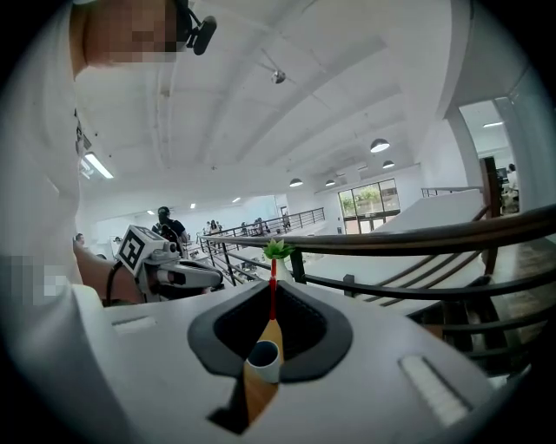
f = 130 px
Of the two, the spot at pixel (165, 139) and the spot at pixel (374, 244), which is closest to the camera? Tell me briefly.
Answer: The spot at pixel (374, 244), by the look of it.
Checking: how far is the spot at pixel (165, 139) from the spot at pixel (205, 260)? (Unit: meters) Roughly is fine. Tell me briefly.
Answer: Best guess: 3.1 m.
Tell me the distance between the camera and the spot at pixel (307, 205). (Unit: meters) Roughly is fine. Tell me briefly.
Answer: 7.3 m.
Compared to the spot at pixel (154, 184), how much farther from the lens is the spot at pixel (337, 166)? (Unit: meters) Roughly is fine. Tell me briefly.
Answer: 2.8 m farther.
